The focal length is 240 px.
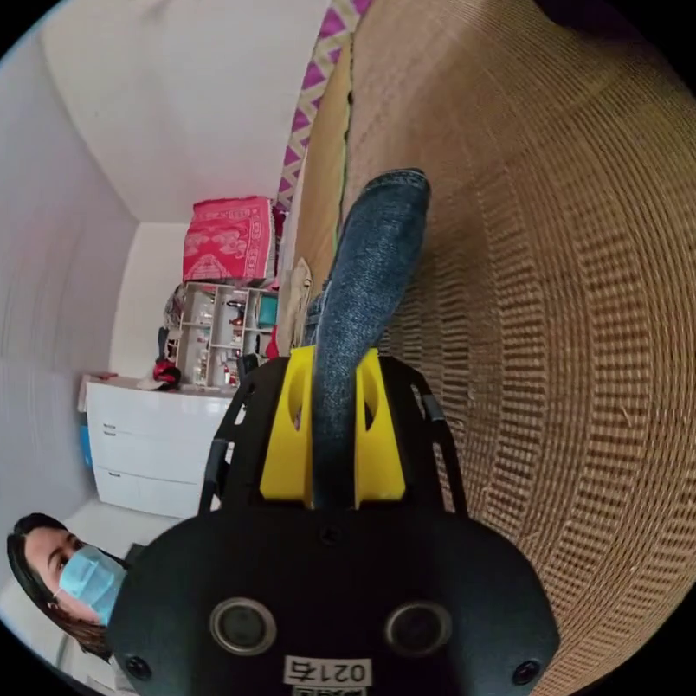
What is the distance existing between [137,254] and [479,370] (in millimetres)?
3633

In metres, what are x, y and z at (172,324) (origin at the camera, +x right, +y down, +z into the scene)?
(-1.951, -0.264, 2.320)

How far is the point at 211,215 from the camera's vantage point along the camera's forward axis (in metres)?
2.136

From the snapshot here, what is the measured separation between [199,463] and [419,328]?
8.446 feet

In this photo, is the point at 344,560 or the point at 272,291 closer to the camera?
the point at 344,560

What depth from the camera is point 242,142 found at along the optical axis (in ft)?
4.683

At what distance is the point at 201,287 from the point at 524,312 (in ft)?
9.813

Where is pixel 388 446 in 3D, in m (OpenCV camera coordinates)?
(0.012, 0.030, 0.071)

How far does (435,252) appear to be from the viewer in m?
0.215

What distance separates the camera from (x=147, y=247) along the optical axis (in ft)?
7.526

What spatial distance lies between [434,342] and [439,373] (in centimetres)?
2.9

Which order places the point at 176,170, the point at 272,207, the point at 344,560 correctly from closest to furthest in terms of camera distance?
the point at 344,560 → the point at 176,170 → the point at 272,207

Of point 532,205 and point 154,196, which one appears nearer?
point 532,205

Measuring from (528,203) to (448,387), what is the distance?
0.150 m

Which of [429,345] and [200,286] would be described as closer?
[429,345]

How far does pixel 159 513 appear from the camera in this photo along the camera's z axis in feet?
5.788

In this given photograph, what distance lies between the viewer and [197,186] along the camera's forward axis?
1.856 m

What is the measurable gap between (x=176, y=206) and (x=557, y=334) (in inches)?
128.42

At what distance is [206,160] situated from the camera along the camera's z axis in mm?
1543

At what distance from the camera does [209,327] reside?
2514mm

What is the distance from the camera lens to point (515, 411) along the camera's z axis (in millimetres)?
130

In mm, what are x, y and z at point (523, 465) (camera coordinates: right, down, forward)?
(107, 71, 117)

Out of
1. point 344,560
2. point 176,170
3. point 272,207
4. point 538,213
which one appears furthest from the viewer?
point 272,207
